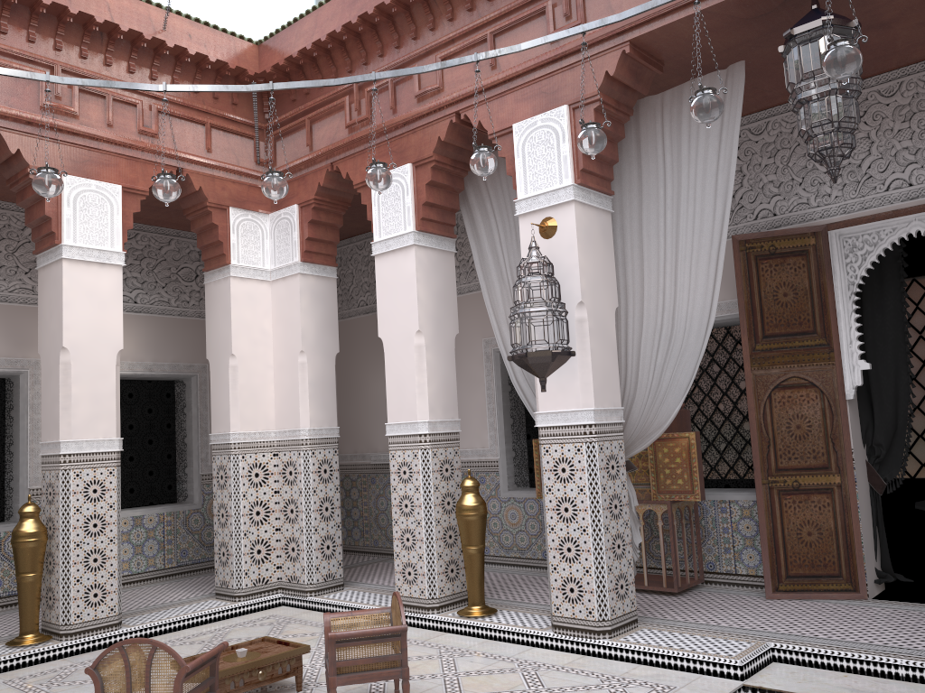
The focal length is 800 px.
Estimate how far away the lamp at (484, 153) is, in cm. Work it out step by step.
Edges: (478, 58), (472, 172)
Physical size ≈ 32.2 cm
Size in the image = sqrt((478 - 472)^2 + (172 - 58)^2) = 114 px
Depth = focal length * physical size / size in the image = 800 * 32.2 / 114 = 226.0 cm
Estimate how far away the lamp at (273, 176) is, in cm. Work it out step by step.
Edges: (272, 81), (264, 194)
Physical size ≈ 33.5 cm
Size in the image = sqrt((272 - 264)^2 + (194 - 81)^2) = 113 px
Depth = focal length * physical size / size in the image = 800 * 33.5 / 113 = 237.2 cm
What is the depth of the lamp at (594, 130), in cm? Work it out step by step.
Edges: (584, 33), (580, 150)
Physical size ≈ 31.2 cm
Size in the image = sqrt((584 - 580)^2 + (150 - 33)^2) = 117 px
Depth = focal length * physical size / size in the image = 800 * 31.2 / 117 = 213.3 cm
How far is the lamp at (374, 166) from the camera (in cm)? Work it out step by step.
Edges: (374, 80), (366, 185)
Physical size ≈ 30.9 cm
Size in the image = sqrt((374 - 366)^2 + (185 - 80)^2) = 105 px
Depth = focal length * physical size / size in the image = 800 * 30.9 / 105 = 235.4 cm
